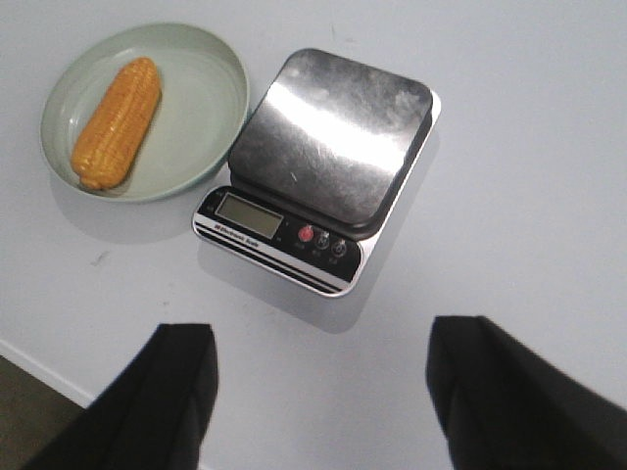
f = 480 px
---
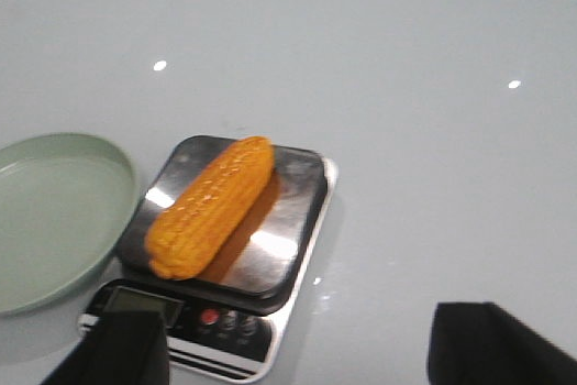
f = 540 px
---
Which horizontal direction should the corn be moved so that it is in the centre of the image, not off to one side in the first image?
right

